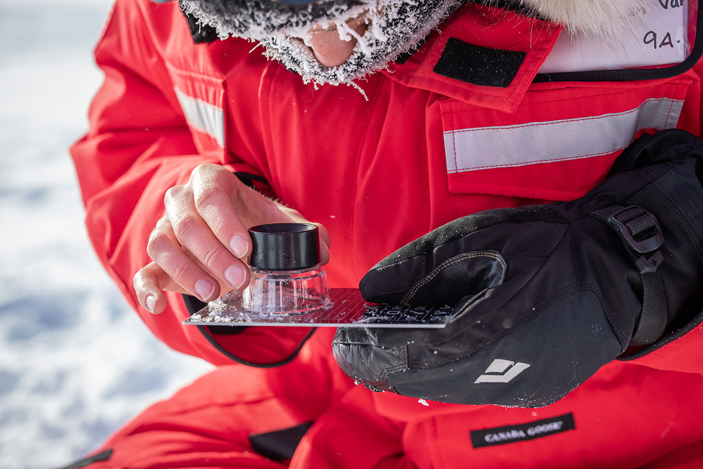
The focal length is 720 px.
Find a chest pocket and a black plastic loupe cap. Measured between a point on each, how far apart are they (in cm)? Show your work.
Chest pocket: pixel (552, 138), depth ≈ 43.1 cm
Black plastic loupe cap: pixel (285, 246), depth ≈ 37.5 cm
Gap in the image plane ≈ 16.8 cm
Depth gap = 43.1 − 37.5 = 5.6 cm
Straight-line distance = √(gap in the image plane² + depth gap²) = √(16.8² + 5.6²) = 17.7 cm
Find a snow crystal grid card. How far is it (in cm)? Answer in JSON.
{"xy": [331, 316], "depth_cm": 36.5}
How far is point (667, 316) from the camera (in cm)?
39.4
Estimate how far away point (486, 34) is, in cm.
43.2
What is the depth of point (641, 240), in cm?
38.3
